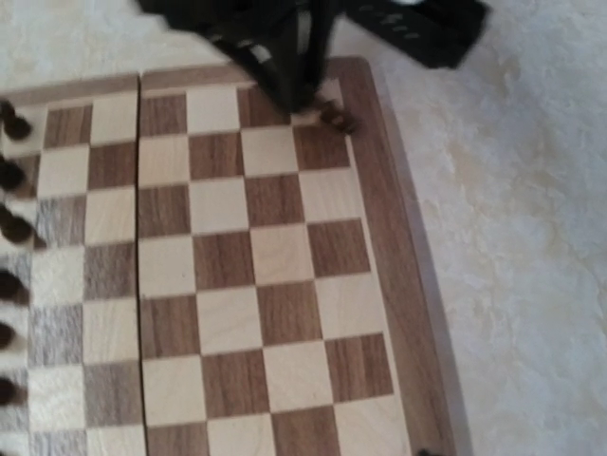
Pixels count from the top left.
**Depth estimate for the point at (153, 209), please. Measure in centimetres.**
~25.1 cm

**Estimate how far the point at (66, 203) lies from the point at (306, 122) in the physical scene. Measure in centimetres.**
~14.3 cm

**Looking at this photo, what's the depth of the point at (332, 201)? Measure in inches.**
~10.2 in

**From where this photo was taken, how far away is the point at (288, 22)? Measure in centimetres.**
~20.2 cm

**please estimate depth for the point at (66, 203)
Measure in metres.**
~0.249 m

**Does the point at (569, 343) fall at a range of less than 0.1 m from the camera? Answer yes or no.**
No

